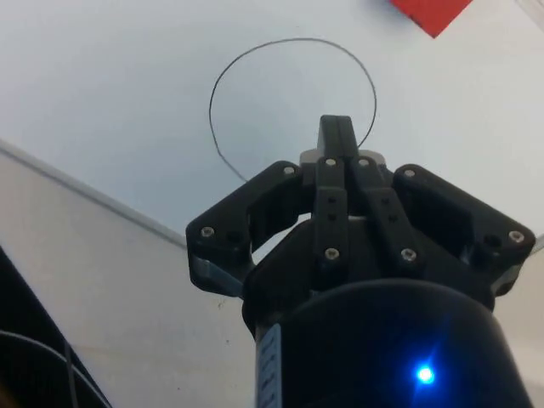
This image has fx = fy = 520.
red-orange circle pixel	Not found
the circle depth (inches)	17.0
